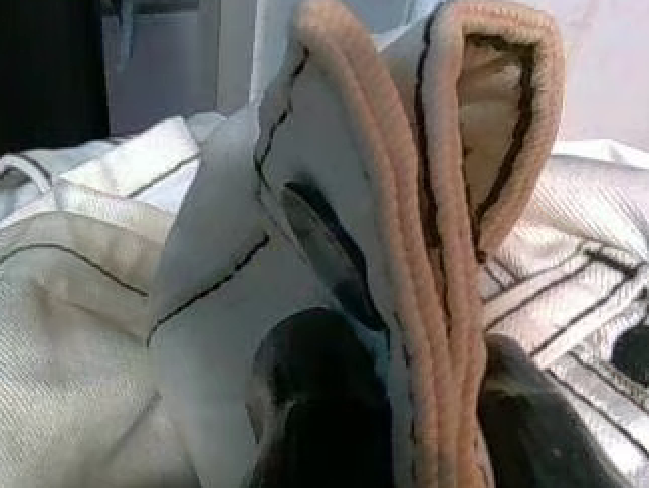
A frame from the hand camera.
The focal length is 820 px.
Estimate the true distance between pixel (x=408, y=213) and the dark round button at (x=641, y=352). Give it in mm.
Just about 57 mm.

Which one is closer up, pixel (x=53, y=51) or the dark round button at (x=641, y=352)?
Should be the dark round button at (x=641, y=352).

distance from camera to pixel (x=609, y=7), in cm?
Roughly 27.4 cm.

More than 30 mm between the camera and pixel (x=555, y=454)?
yes

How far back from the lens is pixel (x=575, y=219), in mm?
It's 116 mm away.

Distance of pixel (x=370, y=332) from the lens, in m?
The depth is 0.072 m.

